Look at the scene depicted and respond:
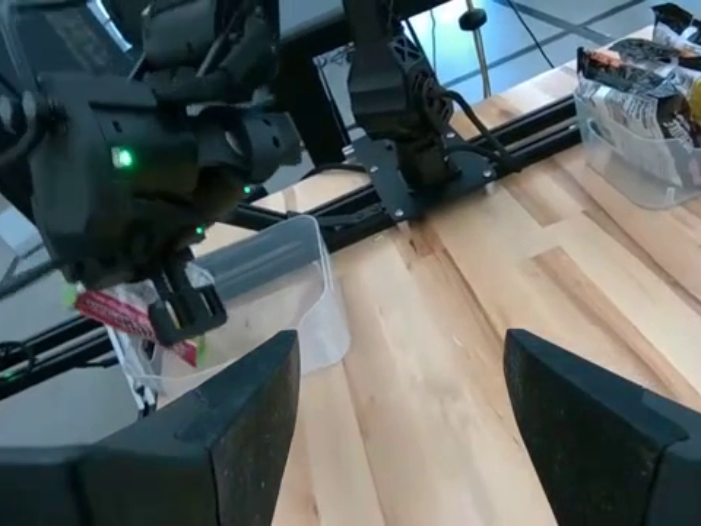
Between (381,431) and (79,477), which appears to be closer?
(79,477)

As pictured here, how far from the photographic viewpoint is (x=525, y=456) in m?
0.321

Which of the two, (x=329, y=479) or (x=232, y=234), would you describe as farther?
(x=232, y=234)

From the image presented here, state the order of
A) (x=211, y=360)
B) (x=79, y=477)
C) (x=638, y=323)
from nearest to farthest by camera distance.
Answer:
1. (x=79, y=477)
2. (x=638, y=323)
3. (x=211, y=360)

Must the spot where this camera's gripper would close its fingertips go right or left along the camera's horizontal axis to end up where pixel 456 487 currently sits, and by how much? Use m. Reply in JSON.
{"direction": "right", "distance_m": 0.060}

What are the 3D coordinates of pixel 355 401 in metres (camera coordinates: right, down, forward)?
(0.004, 0.117, 0.402)

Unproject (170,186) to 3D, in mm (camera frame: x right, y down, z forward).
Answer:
(-99, -42, 262)

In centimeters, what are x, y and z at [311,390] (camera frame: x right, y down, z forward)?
(-3.4, 11.4, 42.5)

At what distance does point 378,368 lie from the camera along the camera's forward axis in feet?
1.366

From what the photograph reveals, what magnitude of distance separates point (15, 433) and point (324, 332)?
1864 mm

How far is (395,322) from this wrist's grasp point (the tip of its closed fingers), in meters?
0.343

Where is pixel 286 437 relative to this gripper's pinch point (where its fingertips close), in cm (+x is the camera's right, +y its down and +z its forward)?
(-2.6, 1.5, -1.7)

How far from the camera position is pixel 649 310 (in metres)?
0.363

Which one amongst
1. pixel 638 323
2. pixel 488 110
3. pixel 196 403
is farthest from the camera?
pixel 488 110

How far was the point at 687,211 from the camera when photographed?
1.372 ft

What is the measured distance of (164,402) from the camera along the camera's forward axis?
18.66 inches

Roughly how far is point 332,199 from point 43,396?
1.804 m

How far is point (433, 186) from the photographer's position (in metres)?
0.536

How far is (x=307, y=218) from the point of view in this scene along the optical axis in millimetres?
496

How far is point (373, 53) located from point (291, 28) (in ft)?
1.243

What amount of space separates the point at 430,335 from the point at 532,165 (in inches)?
9.91

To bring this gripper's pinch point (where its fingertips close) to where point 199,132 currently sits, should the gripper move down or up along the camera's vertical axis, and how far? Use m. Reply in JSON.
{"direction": "up", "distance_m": 0.093}

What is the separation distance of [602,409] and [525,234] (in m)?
0.425

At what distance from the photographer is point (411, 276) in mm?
483

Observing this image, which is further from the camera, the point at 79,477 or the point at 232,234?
the point at 232,234

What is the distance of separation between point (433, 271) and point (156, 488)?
0.443m

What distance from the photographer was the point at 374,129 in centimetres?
48.3
